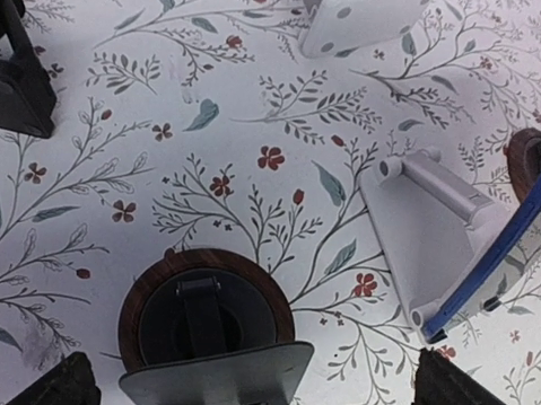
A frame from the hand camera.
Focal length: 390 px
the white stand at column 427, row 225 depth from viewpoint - 243 mm
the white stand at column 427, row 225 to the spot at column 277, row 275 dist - 108 mm
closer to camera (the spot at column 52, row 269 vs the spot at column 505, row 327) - the spot at column 52, row 269
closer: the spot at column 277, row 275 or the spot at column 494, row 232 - the spot at column 494, row 232
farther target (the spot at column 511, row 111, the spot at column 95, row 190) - the spot at column 511, row 111
